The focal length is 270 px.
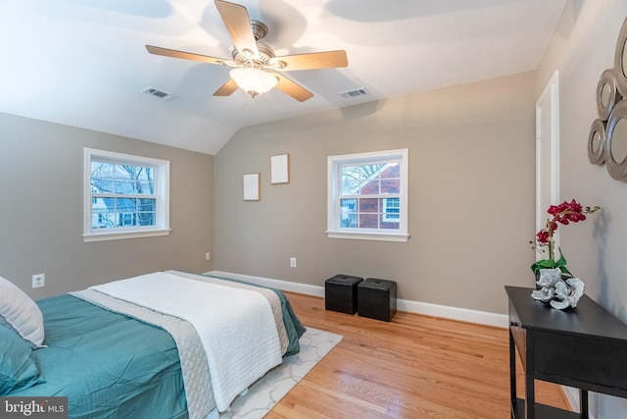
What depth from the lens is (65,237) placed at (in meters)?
3.17

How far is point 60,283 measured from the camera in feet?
10.3

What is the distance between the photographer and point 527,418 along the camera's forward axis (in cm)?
106

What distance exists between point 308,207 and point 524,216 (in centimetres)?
246

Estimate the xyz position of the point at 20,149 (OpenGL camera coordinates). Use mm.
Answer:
(-3089, 629, -2881)

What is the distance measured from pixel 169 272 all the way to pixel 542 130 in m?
3.68

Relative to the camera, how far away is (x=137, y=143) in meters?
3.82

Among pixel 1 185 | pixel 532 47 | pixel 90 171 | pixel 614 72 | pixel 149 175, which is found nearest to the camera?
pixel 614 72

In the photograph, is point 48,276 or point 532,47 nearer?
point 532,47

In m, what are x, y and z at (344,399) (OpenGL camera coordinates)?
(0.20, -1.24, -1.79)

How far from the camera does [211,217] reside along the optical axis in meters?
4.80

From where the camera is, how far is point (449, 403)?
1.75 meters

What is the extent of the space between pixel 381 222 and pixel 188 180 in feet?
10.3

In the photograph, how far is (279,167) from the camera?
4.07 metres

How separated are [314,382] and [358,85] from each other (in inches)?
111

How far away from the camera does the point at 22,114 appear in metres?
2.86

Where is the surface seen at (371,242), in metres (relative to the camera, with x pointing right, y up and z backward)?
(0.73, -0.42, -3.44)

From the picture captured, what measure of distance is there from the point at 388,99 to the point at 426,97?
434 mm

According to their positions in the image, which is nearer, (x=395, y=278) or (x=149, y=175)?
(x=395, y=278)

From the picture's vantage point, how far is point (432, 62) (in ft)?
8.26

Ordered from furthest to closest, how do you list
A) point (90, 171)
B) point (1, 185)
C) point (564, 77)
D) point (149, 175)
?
point (149, 175), point (90, 171), point (1, 185), point (564, 77)

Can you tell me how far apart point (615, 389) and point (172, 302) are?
217cm
